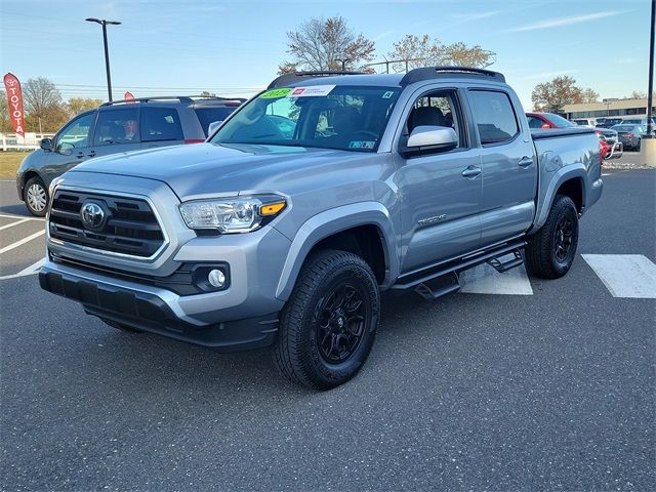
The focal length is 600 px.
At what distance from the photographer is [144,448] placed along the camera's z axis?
3.02 m

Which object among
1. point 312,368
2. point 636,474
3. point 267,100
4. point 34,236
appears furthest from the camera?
point 34,236

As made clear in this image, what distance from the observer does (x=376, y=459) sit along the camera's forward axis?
288 centimetres

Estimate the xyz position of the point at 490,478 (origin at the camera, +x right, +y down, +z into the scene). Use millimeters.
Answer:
(742, 1060, 2727)

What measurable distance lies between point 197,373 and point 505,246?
3.04 metres

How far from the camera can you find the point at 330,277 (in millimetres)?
3451

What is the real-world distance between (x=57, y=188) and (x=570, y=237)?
5.00m

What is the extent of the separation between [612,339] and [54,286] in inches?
152

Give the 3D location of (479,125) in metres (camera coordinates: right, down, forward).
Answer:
(1.25, -1.00, 4.93)

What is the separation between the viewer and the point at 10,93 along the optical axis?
3167 cm

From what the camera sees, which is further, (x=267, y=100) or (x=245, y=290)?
(x=267, y=100)

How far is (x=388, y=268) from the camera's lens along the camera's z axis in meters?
3.96

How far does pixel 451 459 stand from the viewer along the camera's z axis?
2.87 meters

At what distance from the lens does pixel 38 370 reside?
401 cm

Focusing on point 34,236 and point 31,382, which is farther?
point 34,236

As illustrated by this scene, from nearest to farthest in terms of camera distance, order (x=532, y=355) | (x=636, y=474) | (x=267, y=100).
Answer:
1. (x=636, y=474)
2. (x=532, y=355)
3. (x=267, y=100)

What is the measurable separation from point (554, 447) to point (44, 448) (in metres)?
2.57

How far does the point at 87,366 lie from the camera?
4.06 metres

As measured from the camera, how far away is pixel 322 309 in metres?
3.49

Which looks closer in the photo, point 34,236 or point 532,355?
point 532,355

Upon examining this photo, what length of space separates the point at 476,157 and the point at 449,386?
1.92 meters

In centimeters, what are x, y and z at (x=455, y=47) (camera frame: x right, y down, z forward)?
(918, -1426, 4294)

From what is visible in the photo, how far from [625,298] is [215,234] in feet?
13.2
